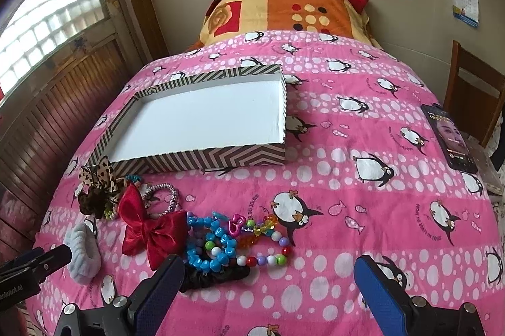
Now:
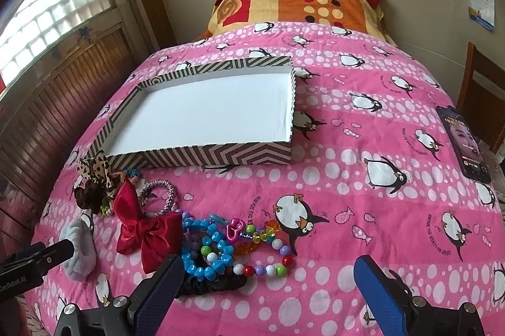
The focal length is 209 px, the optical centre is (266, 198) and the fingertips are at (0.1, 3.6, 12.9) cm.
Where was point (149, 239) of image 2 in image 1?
[155, 238]
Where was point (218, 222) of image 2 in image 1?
[220, 219]
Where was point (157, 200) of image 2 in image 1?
[160, 202]
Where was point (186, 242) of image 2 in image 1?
[190, 240]
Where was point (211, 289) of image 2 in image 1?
[216, 281]
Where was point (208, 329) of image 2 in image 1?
[215, 319]
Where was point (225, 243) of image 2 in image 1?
[228, 237]
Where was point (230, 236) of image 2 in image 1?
[232, 231]
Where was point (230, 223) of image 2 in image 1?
[231, 220]
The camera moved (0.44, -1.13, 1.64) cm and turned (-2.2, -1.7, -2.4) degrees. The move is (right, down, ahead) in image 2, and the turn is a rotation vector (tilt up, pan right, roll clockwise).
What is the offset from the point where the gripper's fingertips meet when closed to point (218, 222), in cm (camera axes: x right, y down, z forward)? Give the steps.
Match in image 1: (220, 219)
Lens distortion: small
Without the rotation = (220, 219) rotated by (2.2, 1.7, 2.4) degrees = (226, 209)
Disparity in y = 209 - 222 = -13 px
Pixels from centre = 209 - 198 = 11 px
Depth = (focal length * move down - pixels from centre * move ahead) / disparity = (209 * (-1.13) - 11 * 1.64) / (-13) = (-236.17 - 18.04) / (-13) = -254.21 / (-13) = 19.6 cm
Right of the camera = (x - centre x) * depth / focal length = (218 - 266) * 19.6 / 209 = -4.5 cm
Down from the camera = (y - centre y) * depth / focal length = (222 - 198) * 19.6 / 209 = 2.3 cm
From the fingertips = (right, down, depth) - fingertips = (-4.5, 2.3, 19.6) - (0.1, 3.6, 12.9) = (-4.6, -1.3, 6.7) cm
Would closing now pinch that exact spot? no
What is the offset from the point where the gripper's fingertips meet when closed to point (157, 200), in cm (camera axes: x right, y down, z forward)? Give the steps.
Match in image 1: (160, 202)
Lens distortion: large, but it mostly cancels out here
Without the rotation = (160, 202) rotated by (2.2, 1.7, 2.4) degrees = (168, 190)
Disparity in x = 168 - 157 = 11 px
Pixels from centre = 168 - 266 = -98 px
Depth = (focal length * move right - pixels from centre * move ahead) / disparity = (209 * 0.44 - (-98) * 1.64) / 11 = (91.96 - (-160.72)) / 11 = 252.68 / 11 = 23.0 cm
Right of the camera ~ -13.1 cm
Down from the camera ~ 0.2 cm
From the fingertips = (right, down, depth) - fingertips = (-13.1, 0.2, 23.0) - (0.1, 3.6, 12.9) = (-13.2, -3.4, 10.1) cm
Would closing now pinch that exact spot? no
